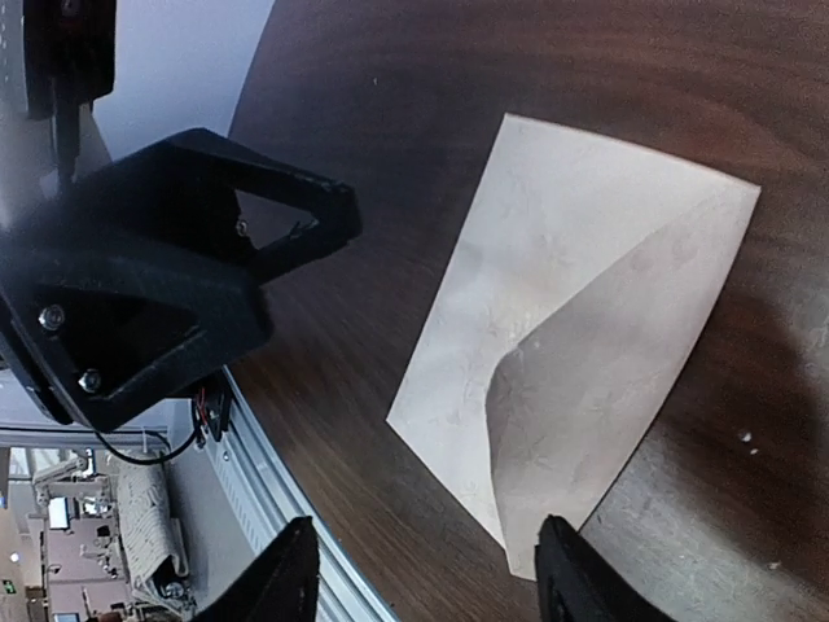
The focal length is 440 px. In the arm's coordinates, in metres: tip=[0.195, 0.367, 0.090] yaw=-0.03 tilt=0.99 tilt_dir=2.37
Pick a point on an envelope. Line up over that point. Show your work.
Envelope: at (591, 259)
Where the gripper would land: (587, 483)
Gap right in the image ≈ 0.008 m
Gap up in the image ≈ 0.080 m
Image right, in the arm's axes = (cos(yaw), sin(yaw)) = (cos(-0.03), sin(-0.03)) = (1.000, -0.030)
Image up, in the arm's axes = (-sin(yaw), cos(yaw)) = (0.030, 1.000)
Move = gap right × image right + gap up × image up = 0.008 × (1.000, -0.030) + 0.080 × (0.030, 1.000) = (0.010, 0.080) m
Target = tip + move = (0.195, 0.367) + (0.010, 0.080) = (0.205, 0.447) m
Distance to move = √(0.010² + 0.080²) = 0.081 m
Lined up to begin with (within 0.02 m)? 0.081 ≥ 0.02, so no
